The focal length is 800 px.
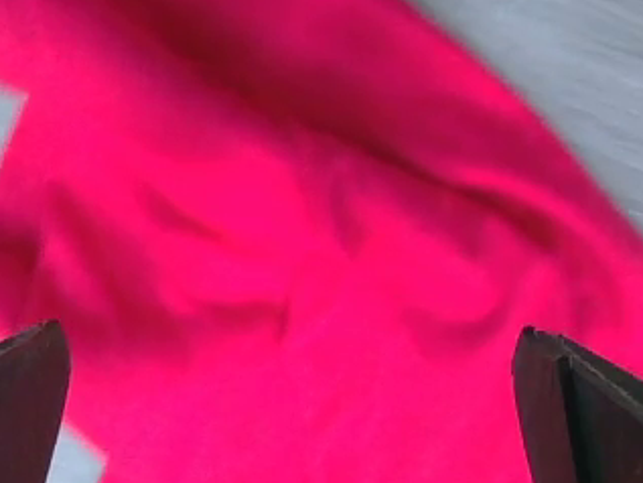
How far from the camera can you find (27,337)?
128 millimetres

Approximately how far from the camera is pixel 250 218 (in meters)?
0.238

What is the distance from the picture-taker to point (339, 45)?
0.740ft

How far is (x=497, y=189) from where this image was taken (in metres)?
0.234

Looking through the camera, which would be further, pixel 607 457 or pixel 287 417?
pixel 287 417

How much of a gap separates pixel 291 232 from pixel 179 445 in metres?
0.078

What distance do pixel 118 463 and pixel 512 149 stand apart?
0.158 metres

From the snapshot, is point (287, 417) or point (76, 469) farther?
point (76, 469)

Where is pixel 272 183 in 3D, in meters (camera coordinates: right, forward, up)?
(-0.014, 0.226, 0.016)

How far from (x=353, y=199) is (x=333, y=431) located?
8.1 centimetres

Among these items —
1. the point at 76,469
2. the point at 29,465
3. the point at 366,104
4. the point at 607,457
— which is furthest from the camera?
the point at 76,469

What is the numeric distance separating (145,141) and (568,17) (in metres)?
0.132

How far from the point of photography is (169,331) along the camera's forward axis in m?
0.244

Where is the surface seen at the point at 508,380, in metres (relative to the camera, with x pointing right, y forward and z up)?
(0.059, 0.251, -0.044)

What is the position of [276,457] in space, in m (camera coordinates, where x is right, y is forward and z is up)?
(-0.015, 0.258, -0.070)

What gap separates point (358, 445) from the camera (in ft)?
0.855

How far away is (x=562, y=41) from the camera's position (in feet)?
0.801

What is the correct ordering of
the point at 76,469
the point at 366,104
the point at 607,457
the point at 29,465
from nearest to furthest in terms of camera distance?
the point at 607,457 < the point at 29,465 < the point at 366,104 < the point at 76,469

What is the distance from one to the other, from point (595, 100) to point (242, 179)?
11.5cm

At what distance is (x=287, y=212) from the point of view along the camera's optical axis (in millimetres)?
233

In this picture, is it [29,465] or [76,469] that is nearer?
[29,465]

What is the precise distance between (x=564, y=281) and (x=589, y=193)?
28mm

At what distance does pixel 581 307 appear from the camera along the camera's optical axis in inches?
9.61
